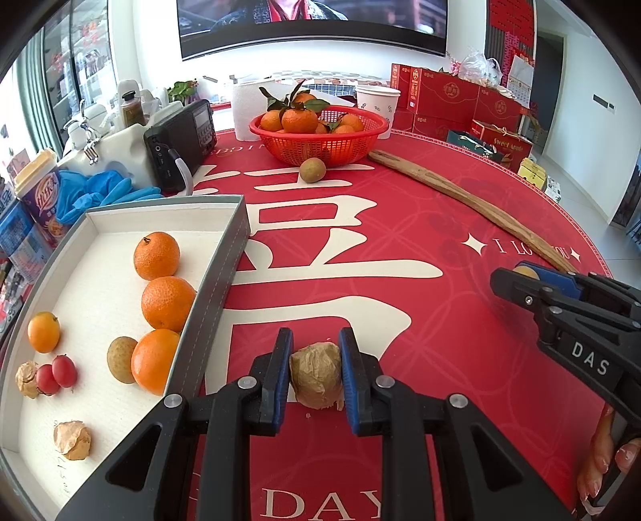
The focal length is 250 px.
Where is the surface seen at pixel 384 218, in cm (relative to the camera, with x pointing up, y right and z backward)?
(4.8, 6.1, -20.4)

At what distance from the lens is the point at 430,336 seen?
0.435 feet

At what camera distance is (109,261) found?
0.572 feet

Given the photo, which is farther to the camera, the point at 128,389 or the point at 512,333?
the point at 512,333

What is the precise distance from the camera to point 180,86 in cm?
117.4

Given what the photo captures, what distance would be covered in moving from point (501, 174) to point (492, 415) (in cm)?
37.8

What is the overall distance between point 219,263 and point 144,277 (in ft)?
0.218

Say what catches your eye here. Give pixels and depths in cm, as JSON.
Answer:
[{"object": "papery brown husk fruit", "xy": [317, 380], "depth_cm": 9.4}, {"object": "loose brown fruit", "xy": [313, 169], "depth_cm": 23.0}, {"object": "black radio", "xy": [180, 140], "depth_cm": 22.5}, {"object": "brown round fruit", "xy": [121, 359], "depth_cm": 9.7}, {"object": "grey tray", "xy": [212, 277], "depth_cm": 12.7}]

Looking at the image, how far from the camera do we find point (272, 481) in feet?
0.277

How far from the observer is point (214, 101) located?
1.321 metres

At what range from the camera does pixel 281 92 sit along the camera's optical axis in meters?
0.299

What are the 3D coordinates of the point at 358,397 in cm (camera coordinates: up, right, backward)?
(-3.9, 1.4, -7.0)

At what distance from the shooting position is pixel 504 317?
13.6cm

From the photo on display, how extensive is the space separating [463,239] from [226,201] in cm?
19.9

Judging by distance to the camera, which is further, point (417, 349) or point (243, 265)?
point (243, 265)

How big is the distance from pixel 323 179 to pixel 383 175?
7.0 cm

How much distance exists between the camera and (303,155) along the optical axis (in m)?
0.239
